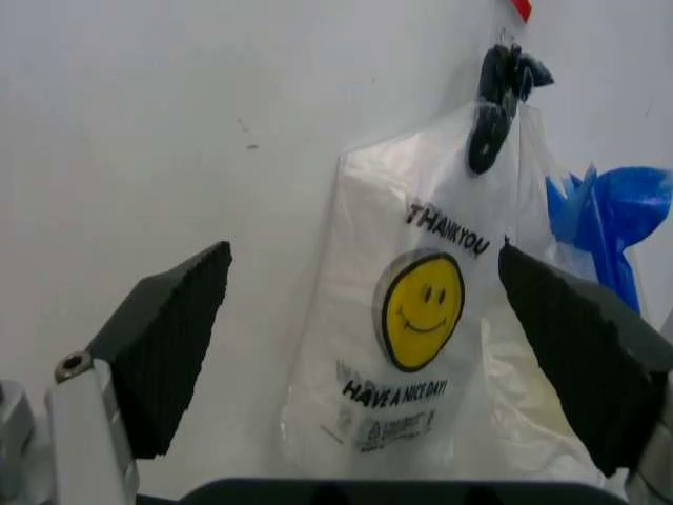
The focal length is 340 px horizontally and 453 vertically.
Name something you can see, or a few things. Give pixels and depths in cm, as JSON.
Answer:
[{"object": "whiter bag", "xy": [410, 347], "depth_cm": 40.0}]

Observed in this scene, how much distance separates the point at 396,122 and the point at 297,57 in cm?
12.5

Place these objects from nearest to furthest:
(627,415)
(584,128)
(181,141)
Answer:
1. (627,415)
2. (181,141)
3. (584,128)

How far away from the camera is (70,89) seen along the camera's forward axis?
0.326 metres

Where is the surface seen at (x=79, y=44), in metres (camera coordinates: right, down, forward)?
(-0.238, -0.146, 0.319)

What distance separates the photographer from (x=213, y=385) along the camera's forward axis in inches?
17.09

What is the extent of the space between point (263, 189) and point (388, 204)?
141 mm

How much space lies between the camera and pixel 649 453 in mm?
71

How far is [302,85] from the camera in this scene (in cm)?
36.8

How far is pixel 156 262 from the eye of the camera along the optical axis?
38.2 centimetres

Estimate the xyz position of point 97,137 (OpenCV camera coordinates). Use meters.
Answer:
(-0.236, -0.087, 0.340)

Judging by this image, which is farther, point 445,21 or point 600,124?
point 600,124

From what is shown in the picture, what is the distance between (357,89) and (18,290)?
398 millimetres

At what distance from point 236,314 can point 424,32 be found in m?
0.327

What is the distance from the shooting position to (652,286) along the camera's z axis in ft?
1.824

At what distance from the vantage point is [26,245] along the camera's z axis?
0.352 meters

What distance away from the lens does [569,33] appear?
41.4 centimetres

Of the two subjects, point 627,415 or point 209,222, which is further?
point 209,222
